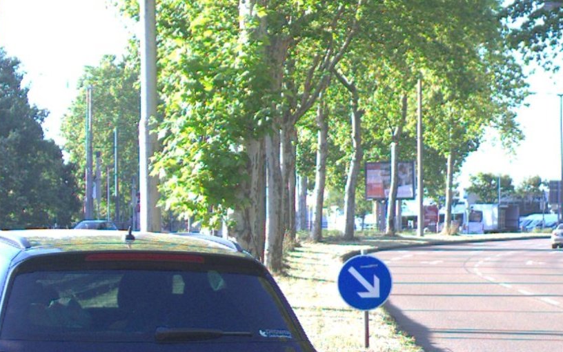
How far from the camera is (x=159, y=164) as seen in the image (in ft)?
124

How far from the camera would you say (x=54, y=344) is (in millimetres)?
9432

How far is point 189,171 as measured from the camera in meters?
35.7

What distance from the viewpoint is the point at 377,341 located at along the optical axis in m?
27.0

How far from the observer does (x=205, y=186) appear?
117ft

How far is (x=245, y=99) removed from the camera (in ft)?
119
